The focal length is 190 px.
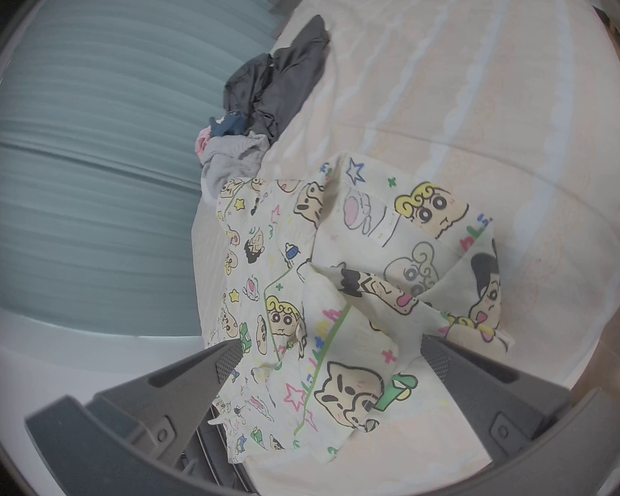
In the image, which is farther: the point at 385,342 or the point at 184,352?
the point at 184,352

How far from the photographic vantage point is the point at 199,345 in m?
1.819

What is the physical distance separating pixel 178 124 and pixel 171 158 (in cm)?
24.4

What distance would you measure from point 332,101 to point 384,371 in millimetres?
310

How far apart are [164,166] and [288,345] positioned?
155.2 centimetres

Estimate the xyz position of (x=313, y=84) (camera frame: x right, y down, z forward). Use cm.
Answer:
(0.1, -29.6, 28.0)

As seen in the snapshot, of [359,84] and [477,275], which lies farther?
[359,84]

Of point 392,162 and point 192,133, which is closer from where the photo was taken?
point 392,162

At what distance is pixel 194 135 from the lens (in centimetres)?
114.5

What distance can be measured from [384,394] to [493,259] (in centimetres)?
10.9

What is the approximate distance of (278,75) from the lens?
30.7 centimetres

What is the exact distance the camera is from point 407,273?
0.397 ft

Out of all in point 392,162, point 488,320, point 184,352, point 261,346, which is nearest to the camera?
point 488,320

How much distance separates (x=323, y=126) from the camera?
0.232 m

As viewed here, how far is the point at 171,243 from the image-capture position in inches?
56.85

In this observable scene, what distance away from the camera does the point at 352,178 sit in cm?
16.3

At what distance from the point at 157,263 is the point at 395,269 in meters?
1.931

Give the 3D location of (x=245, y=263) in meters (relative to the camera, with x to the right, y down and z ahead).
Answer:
(-0.107, 0.026, 0.310)

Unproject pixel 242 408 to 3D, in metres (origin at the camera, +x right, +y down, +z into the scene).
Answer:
(-0.119, 0.270, 0.257)

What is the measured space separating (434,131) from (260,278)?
10.12 inches

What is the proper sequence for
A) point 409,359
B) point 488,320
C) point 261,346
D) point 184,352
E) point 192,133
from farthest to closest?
point 184,352, point 192,133, point 261,346, point 409,359, point 488,320

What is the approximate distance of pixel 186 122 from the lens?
3.519 feet

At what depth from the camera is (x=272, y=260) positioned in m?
0.248
